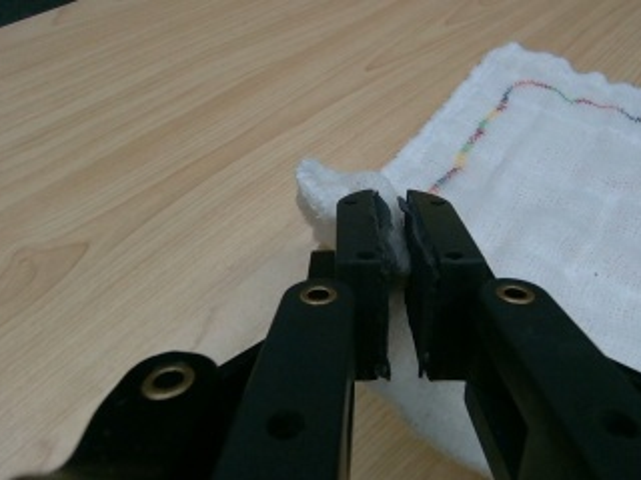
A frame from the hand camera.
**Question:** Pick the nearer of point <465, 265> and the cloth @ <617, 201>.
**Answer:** Point <465, 265>

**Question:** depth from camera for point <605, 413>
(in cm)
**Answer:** 4.8cm

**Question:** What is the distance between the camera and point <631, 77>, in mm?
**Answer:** 249mm

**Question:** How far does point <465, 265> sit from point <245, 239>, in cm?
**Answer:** 12.4cm

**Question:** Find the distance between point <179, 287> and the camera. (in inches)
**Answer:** 6.9in

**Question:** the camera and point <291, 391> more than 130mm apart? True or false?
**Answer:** False

